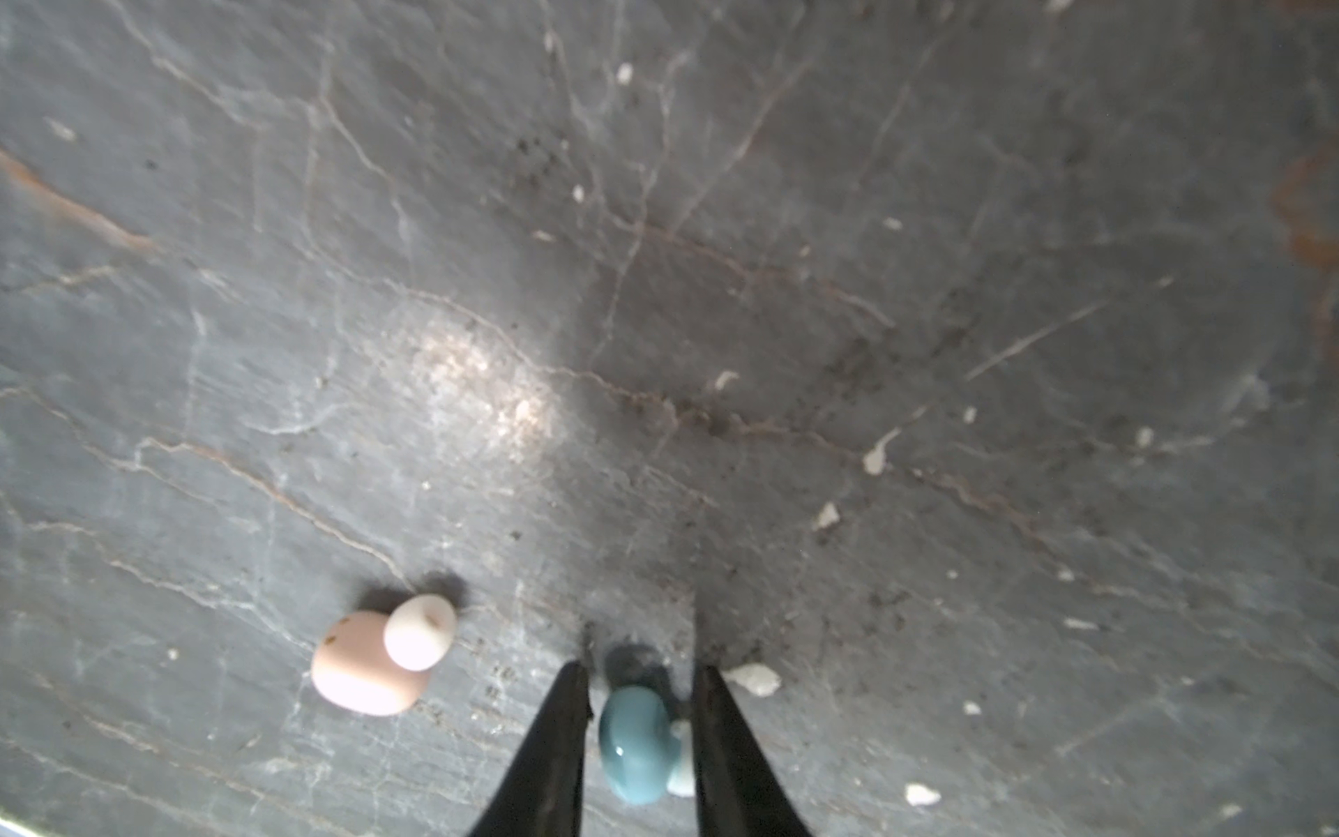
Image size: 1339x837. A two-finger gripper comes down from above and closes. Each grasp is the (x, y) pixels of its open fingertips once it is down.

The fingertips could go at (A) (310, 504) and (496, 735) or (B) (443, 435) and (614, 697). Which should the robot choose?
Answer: A

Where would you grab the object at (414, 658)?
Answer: [[351, 555], [449, 708]]

